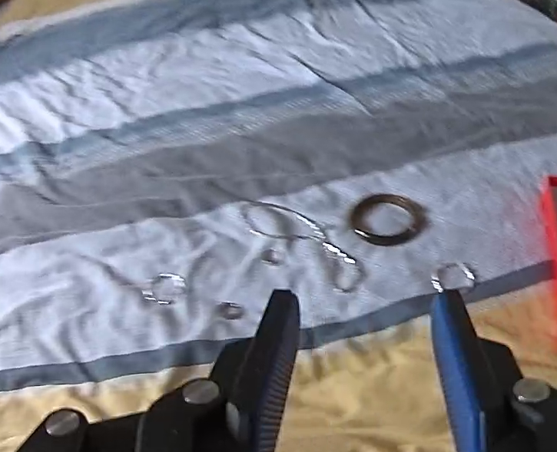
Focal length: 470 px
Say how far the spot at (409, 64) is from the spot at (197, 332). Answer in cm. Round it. It comes to 57 cm.
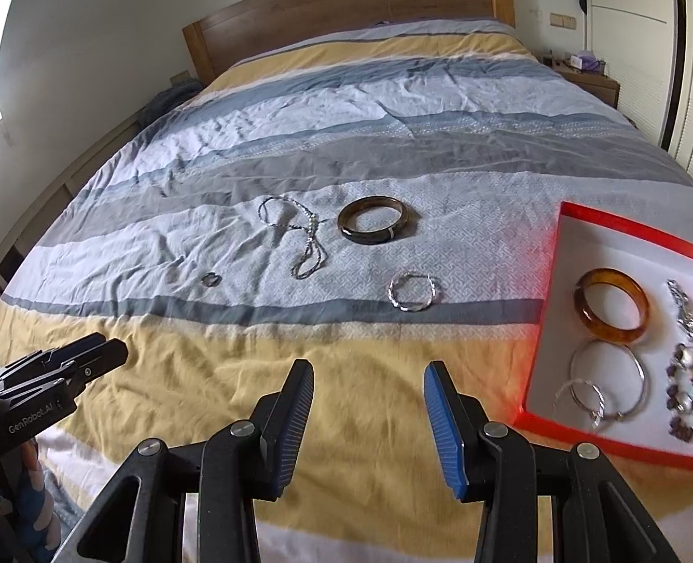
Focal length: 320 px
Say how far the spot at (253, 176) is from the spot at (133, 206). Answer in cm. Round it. It comes to 32 cm.
